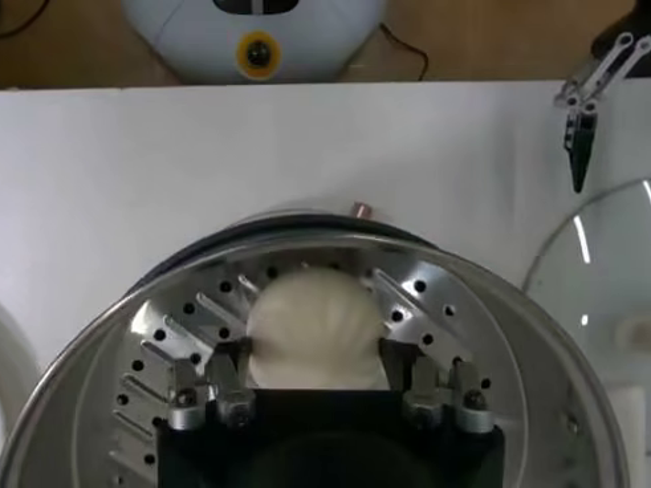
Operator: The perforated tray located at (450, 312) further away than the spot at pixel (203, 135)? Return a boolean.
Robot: False
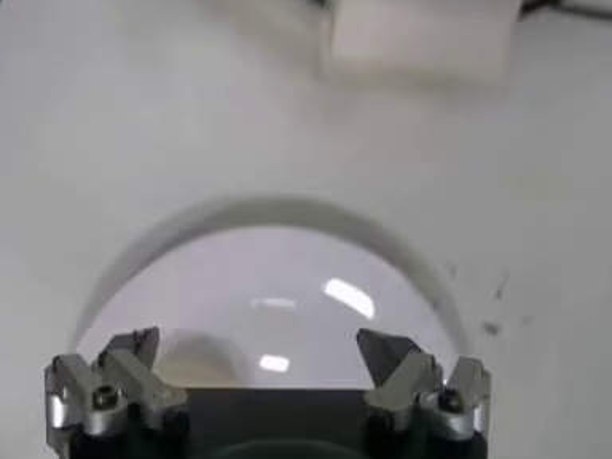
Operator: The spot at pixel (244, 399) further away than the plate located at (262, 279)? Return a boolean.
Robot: False
